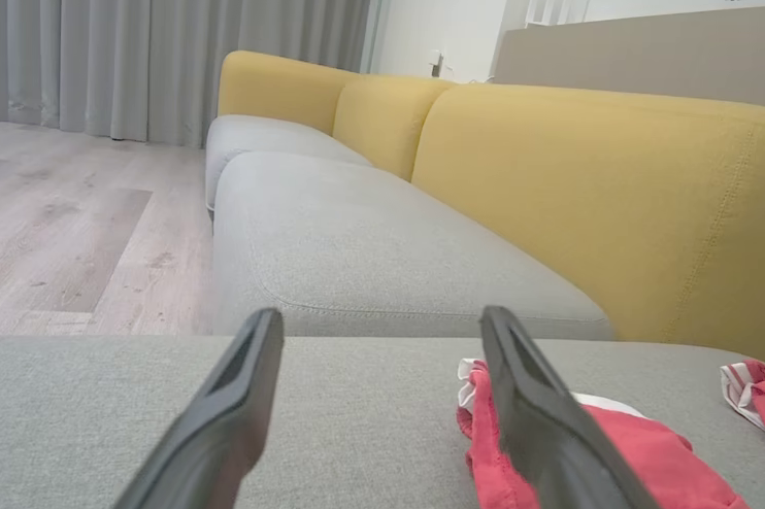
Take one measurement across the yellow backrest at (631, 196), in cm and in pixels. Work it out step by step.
Real size ≈ 40.7 cm
Opposite edges: (612, 323), (647, 95)
Size in pixels = sqrt((647 - 612)^2 + (323 - 95)^2) = 231 px
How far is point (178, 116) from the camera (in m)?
3.248
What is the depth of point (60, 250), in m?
1.404
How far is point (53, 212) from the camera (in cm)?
168.5
